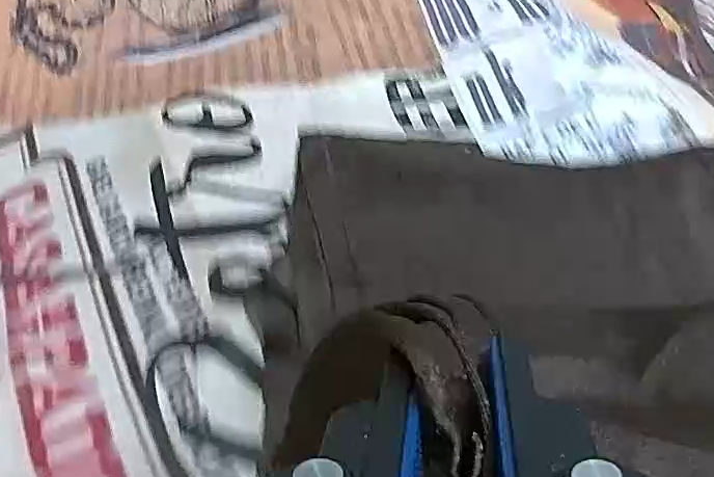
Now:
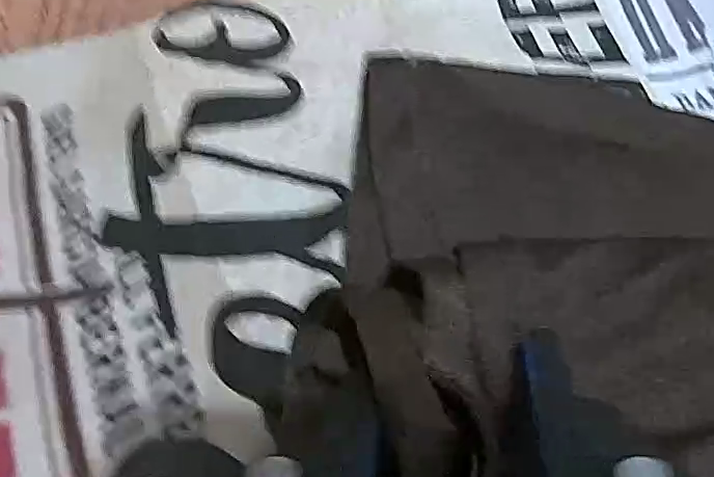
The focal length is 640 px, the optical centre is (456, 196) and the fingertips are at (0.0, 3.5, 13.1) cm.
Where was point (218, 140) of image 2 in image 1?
[209, 177]
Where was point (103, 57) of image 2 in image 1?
[127, 129]
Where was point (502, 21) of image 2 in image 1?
[388, 105]
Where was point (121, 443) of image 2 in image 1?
[158, 343]
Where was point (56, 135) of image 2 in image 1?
[97, 176]
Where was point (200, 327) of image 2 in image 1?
[203, 277]
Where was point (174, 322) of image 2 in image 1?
[187, 276]
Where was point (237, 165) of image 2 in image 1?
[221, 190]
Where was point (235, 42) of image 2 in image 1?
[216, 120]
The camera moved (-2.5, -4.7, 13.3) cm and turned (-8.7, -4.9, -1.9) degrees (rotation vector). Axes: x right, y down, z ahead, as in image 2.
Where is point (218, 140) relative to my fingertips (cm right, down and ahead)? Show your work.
In image 1: (209, 177)
Lens distortion: small
Corrected for the turn = (209, 177) rotated by (8.7, 4.9, 1.9) degrees = (269, 73)
Parallax in y = 73 - 140 = -67 px
Pixels from centre = 73 - 196 = -123 px
Depth = (focal length · move down - pixels from centre · move ahead) / parallax = (640 · (-4.7) - (-123) · 13.3) / (-67) = (-3008 - (-1635.9)) / (-67) = -1372.1 / (-67) = 20.5 cm
Right of the camera ≈ -8.0 cm
Down from the camera ≈ -1.9 cm
From the fingertips = (right, down, depth) - fingertips = (-8.0, -1.9, 20.5) - (0.0, 3.5, 13.1) = (-8.0, -5.4, 7.4) cm
Is that point where the fingertips would close? no
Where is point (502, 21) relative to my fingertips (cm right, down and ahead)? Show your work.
In image 1: (388, 105)
Lens distortion: small
Corrected for the turn = (388, 105) rotated by (8.7, 4.9, 1.9) degrees = (446, 2)
Parallax in x = 446 - 502 = -56 px
Pixels from centre = 446 - 456 = -10 px
Depth = (focal length · move right - pixels from centre · move ahead) / parallax = (640 · (-2.5) - (-10) · 13.3) / (-56) = (-1600 - (-133)) / (-56) = -1467 / (-56) = 26.2 cm
Right of the camera ≈ 2.0 cm
Down from the camera ≈ -7.4 cm
From the fingertips = (right, down, depth) - fingertips = (2.0, -7.4, 26.2) - (0.0, 3.5, 13.1) = (2.0, -10.9, 13.1) cm
Is that point where the fingertips would close? no
